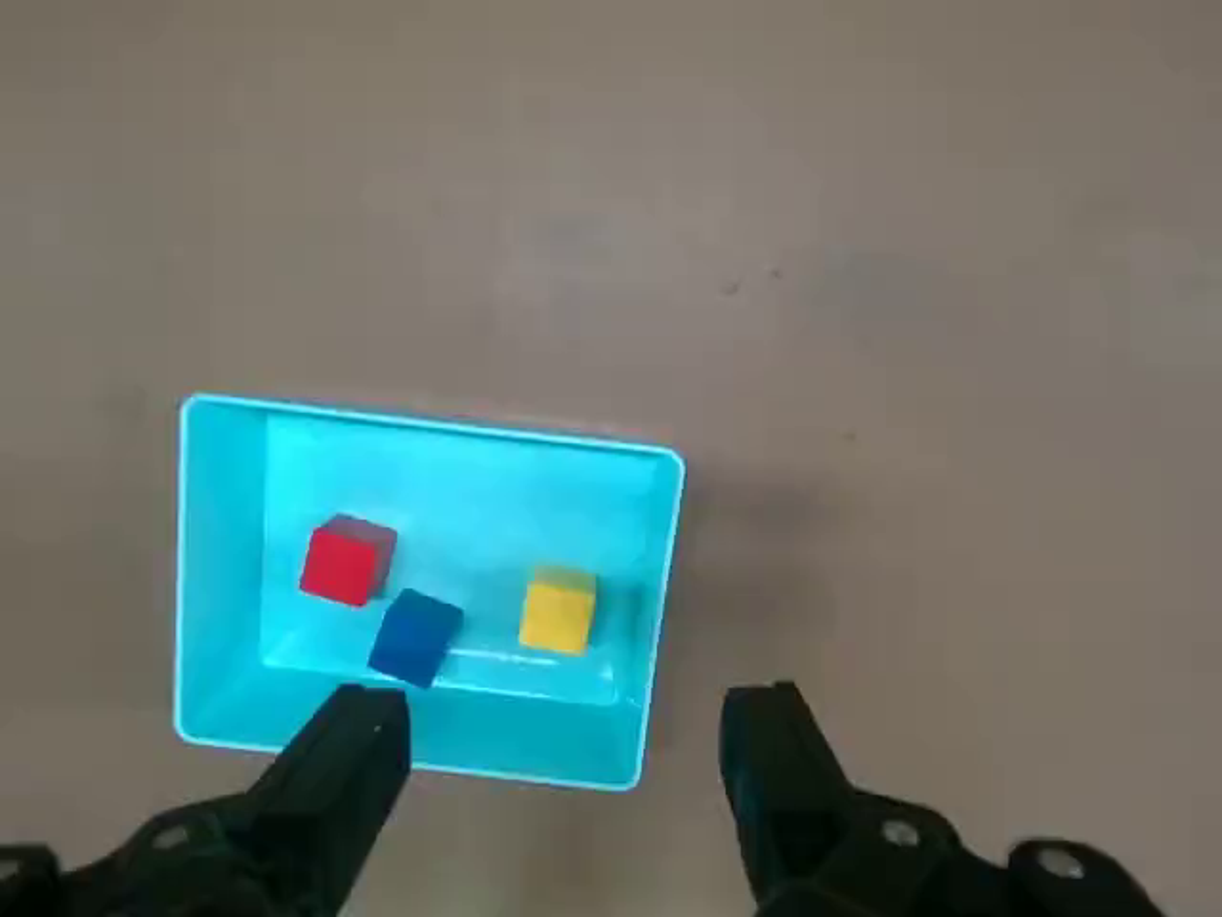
**Question:** Were the wrist camera rolled upside down about its lens axis, would the red block at pixel <350, 554> show up to the left or right of the yellow block at pixel <558, 616>?
**Answer:** right

**Question:** Tap the yellow block at pixel <558, 616> on its left side, camera view. Does the yellow block at pixel <558, 616> end up closer or farther, relative to the red block at pixel <350, 554>?
**Answer:** farther

